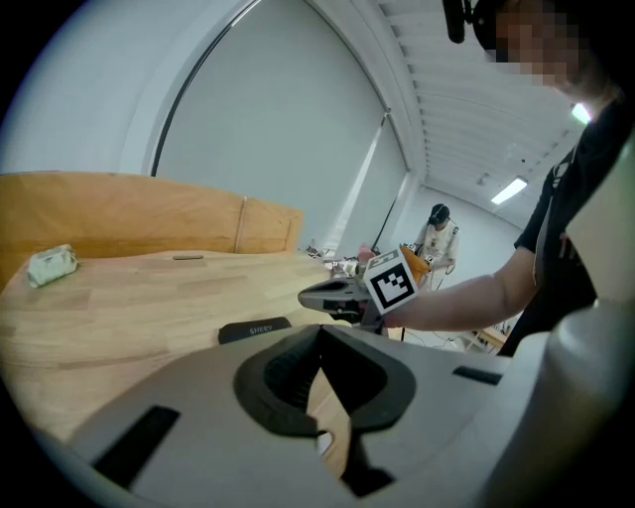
[INFO] estimated depth of point (326, 236): 5.5 ft
[INFO] point (249, 282) z-depth: 1.6 ft
[INFO] distance from point (204, 310) to point (348, 147): 5.3 ft
[INFO] far object point (384, 229) vs point (348, 147): point (384, 229)
